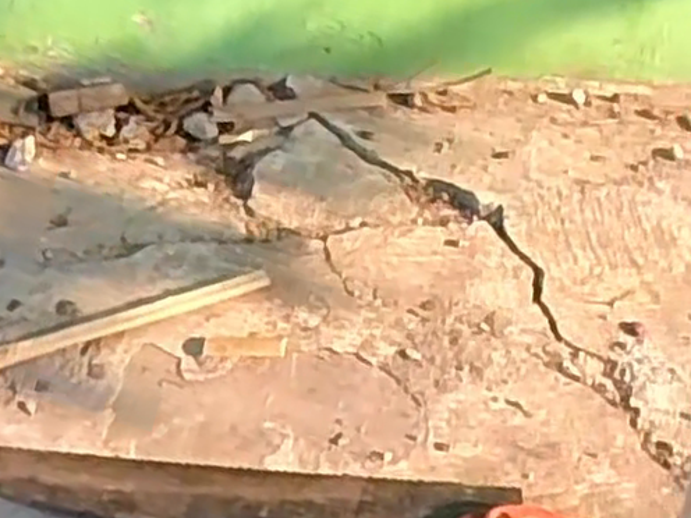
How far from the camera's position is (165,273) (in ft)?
3.151

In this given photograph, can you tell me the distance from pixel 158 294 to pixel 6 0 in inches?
18.25

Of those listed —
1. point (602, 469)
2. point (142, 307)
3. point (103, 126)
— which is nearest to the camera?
point (602, 469)

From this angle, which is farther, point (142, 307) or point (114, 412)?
point (142, 307)

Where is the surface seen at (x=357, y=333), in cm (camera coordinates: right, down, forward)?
(1.1, 7.0, 90.8)

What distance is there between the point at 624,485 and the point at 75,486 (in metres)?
0.445

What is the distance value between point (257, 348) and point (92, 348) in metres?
0.151

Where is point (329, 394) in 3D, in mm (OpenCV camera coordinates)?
(-14, 120, 849)

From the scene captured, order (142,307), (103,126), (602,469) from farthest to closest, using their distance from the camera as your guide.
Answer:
(103,126)
(142,307)
(602,469)

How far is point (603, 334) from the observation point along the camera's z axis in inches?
36.38

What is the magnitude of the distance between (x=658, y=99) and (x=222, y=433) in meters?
0.749

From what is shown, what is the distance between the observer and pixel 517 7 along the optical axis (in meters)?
1.146

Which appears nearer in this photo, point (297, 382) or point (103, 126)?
point (297, 382)

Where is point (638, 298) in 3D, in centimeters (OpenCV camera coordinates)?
(29.9, 4.0, 96.0)

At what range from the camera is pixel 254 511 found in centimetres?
74.4

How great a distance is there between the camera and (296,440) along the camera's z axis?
81.0cm

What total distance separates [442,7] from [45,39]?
0.501m

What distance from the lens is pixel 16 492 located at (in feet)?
2.499

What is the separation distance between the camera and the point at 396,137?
1134mm

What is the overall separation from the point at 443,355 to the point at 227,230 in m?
0.284

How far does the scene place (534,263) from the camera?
3.228 feet

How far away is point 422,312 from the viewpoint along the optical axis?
36.72 inches
